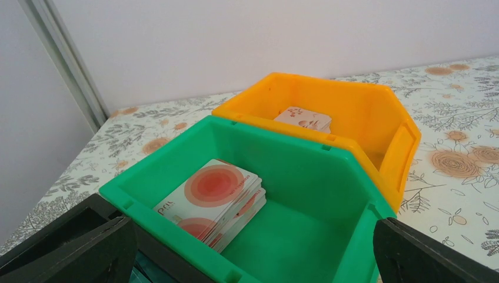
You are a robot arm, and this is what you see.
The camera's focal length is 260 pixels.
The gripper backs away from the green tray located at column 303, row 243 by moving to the left.
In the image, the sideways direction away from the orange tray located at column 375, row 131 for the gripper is left.
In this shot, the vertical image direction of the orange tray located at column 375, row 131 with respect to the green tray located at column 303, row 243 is up.
